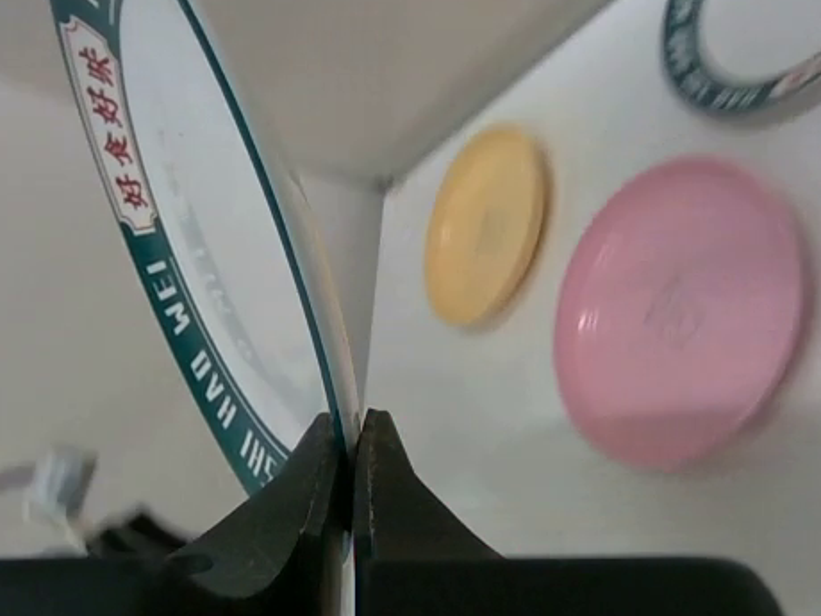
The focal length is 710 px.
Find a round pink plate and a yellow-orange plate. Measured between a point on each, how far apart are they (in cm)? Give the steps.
Round pink plate: at (682, 311), depth ≈ 44.9 cm
Yellow-orange plate: at (482, 236), depth ≈ 70.3 cm
Difference across the image ≈ 12.4 cm
Depth difference = 70.3 − 44.9 = 25.4 cm
Distance = √(difference across the image² + depth difference²) = √(12.4² + 25.4²) = 28.3 cm
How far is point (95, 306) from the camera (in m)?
0.854
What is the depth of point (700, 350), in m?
0.430
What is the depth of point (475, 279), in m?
0.698
